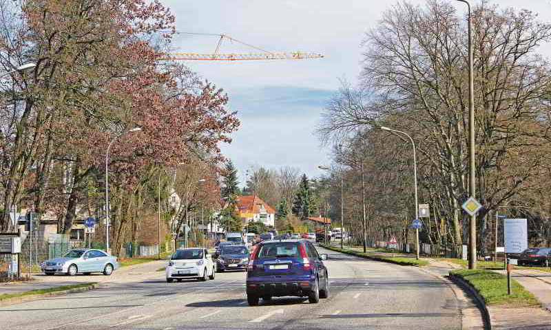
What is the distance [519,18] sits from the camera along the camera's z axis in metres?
45.9

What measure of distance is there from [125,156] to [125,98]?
738cm

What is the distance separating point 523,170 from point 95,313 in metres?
35.1

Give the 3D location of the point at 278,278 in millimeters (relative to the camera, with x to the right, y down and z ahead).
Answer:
(77, 2809, 18219)

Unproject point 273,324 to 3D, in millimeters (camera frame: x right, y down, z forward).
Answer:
(-46, 3082, 14141)

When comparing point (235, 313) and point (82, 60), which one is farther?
point (82, 60)

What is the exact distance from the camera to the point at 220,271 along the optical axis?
41.3 metres

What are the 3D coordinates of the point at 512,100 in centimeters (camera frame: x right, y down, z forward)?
(1529, -419, 4734)

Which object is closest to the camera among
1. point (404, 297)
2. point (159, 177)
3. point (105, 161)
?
point (404, 297)

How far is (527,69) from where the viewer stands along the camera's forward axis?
4656cm

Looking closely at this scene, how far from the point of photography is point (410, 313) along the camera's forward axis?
16000 mm

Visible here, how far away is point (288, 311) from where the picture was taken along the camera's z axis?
1714cm

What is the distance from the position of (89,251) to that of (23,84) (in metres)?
9.67

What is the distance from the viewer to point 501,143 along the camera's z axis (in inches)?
1898

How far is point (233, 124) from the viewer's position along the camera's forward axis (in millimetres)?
54375

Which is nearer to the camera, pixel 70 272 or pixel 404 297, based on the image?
pixel 404 297

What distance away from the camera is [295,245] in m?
18.9

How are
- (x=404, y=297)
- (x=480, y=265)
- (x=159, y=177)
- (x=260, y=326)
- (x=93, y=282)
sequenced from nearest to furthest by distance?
(x=260, y=326), (x=404, y=297), (x=93, y=282), (x=480, y=265), (x=159, y=177)

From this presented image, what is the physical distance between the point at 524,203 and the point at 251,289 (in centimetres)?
3610

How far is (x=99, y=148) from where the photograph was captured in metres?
45.4

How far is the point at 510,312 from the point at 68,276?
2830 cm

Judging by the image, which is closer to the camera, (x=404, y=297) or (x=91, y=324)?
(x=91, y=324)

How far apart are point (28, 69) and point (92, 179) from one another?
1794 centimetres
